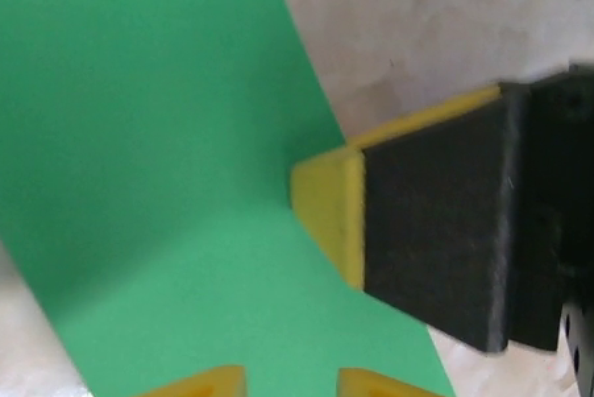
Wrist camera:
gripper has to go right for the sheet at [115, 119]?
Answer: No
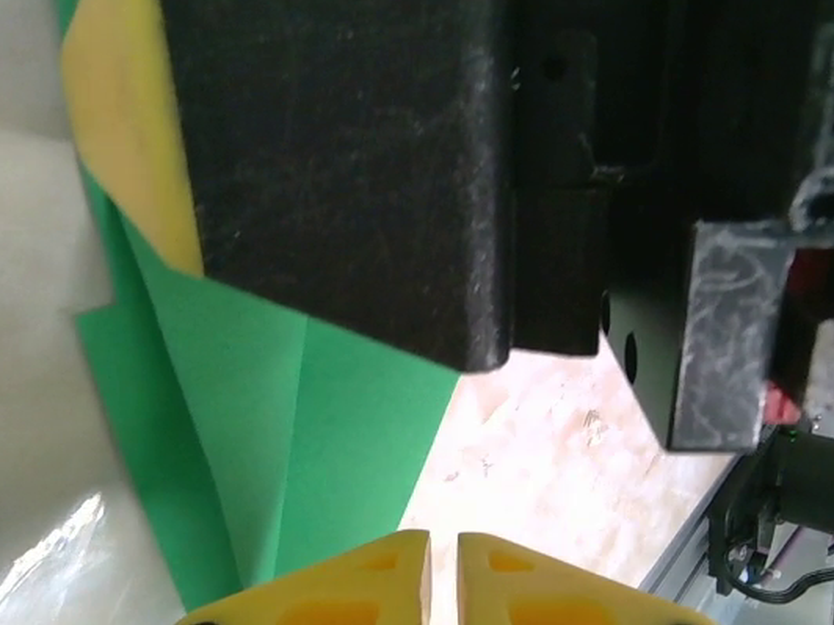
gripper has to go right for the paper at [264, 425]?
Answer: No
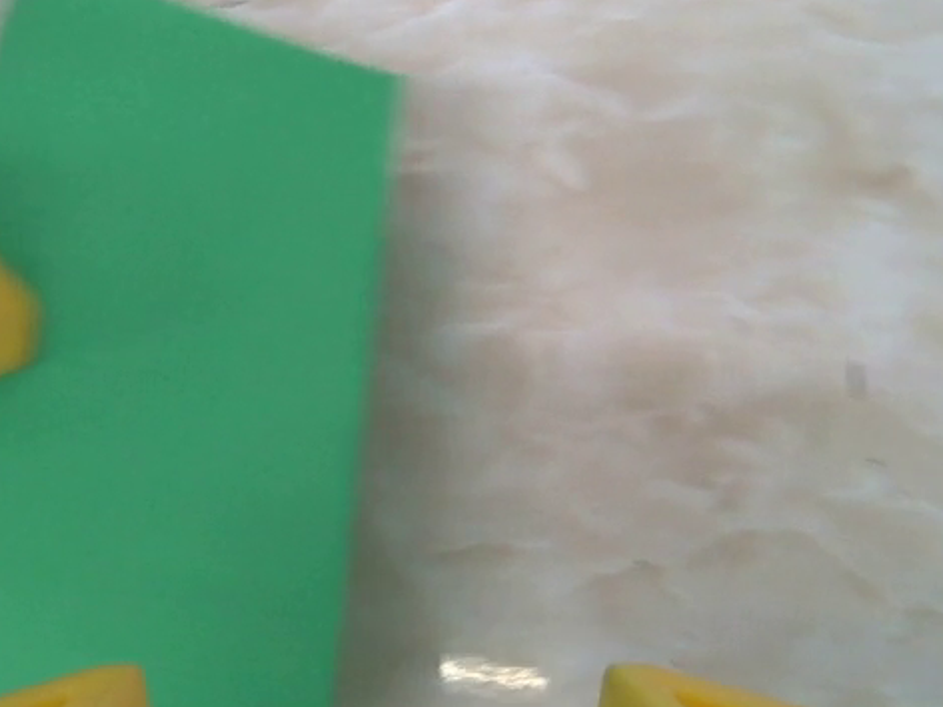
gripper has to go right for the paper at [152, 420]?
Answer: No
